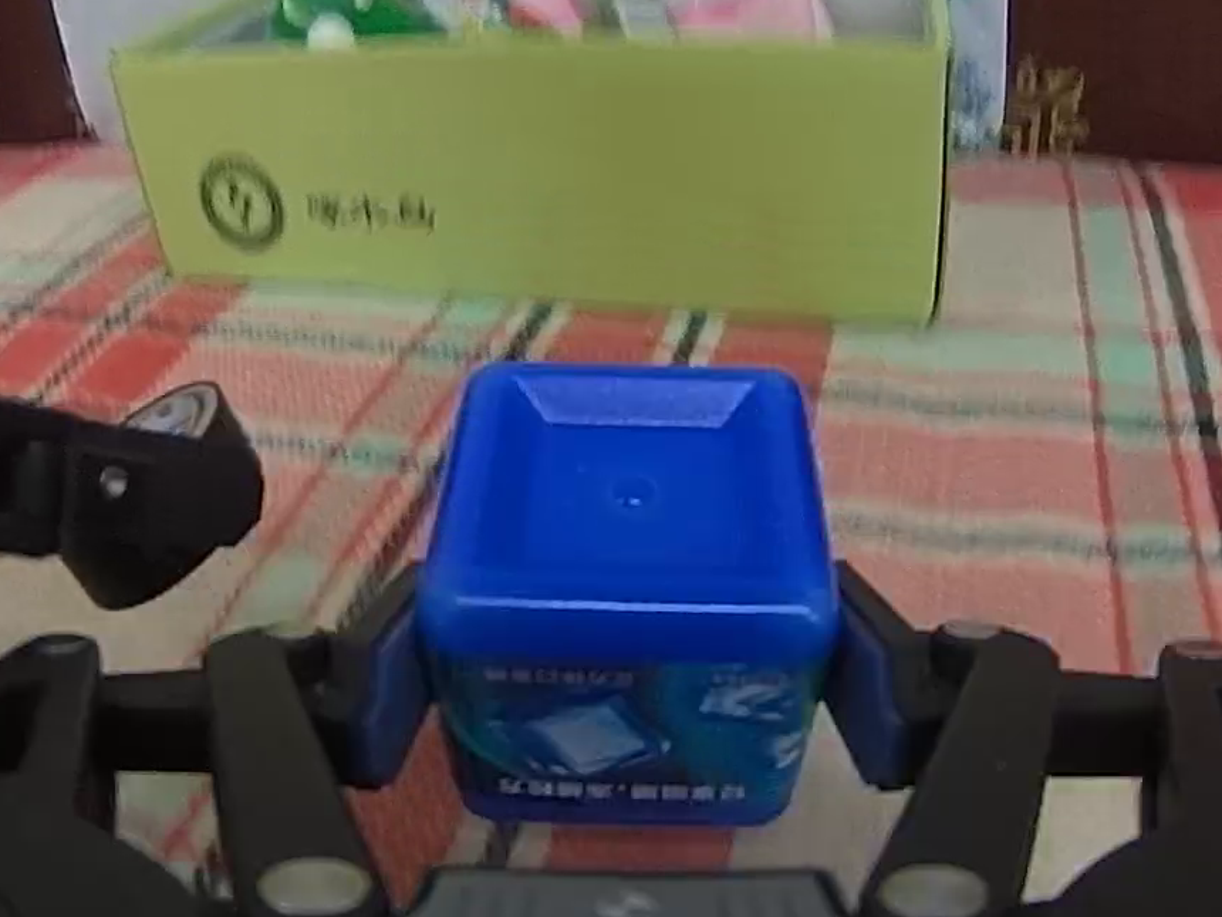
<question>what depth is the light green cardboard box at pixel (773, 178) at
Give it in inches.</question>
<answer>About 11.6 in.</answer>
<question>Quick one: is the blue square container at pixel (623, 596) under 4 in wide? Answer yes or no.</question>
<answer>yes</answer>
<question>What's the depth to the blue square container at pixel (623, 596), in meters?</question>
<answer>It's roughly 0.112 m from the lens.</answer>
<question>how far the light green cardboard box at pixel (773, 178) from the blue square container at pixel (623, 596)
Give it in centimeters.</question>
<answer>Looks like 20.0 cm.</answer>
